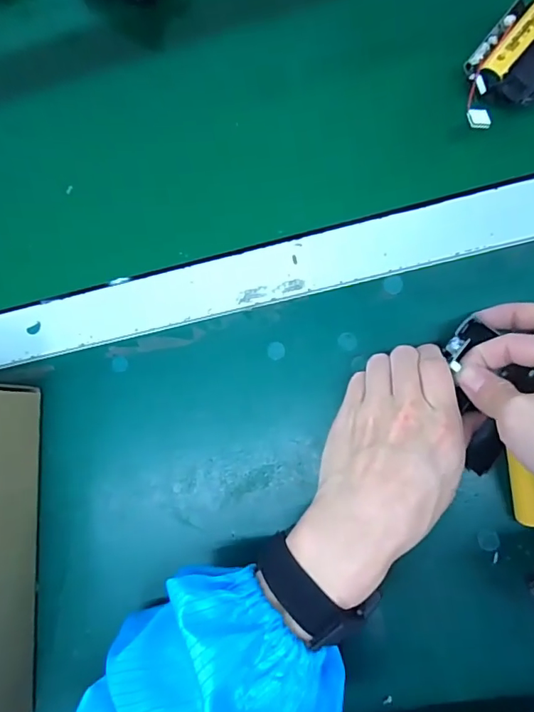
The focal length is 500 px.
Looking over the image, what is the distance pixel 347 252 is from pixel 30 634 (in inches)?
14.08

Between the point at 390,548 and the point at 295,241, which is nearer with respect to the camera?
the point at 390,548

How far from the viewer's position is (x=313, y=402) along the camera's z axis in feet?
1.166

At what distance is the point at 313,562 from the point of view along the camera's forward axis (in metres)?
0.254

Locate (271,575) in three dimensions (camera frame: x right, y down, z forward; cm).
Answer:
(0.3, 11.9, 26.7)

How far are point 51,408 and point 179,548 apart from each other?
144 mm

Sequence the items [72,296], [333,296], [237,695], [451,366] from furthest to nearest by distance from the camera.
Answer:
[72,296] > [333,296] > [451,366] > [237,695]

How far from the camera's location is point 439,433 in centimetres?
27.3

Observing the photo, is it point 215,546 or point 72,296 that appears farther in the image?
point 72,296

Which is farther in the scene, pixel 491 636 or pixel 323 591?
pixel 491 636

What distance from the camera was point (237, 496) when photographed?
352mm

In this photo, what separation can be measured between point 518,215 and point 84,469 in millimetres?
363

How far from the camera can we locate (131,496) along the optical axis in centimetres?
36.7

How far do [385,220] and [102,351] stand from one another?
0.757 feet

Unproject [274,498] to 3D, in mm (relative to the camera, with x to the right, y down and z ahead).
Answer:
(6, 101, 348)

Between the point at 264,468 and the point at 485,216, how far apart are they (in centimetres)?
23.5

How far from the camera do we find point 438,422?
0.277m

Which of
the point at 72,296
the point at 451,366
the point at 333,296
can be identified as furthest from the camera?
the point at 72,296

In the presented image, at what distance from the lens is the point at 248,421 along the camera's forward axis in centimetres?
35.8

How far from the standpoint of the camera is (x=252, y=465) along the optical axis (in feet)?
1.159

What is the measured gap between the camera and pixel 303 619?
0.250 m

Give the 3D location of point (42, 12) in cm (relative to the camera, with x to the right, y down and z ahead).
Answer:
(-20.3, -31.1, 46.7)

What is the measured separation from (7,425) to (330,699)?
264 mm
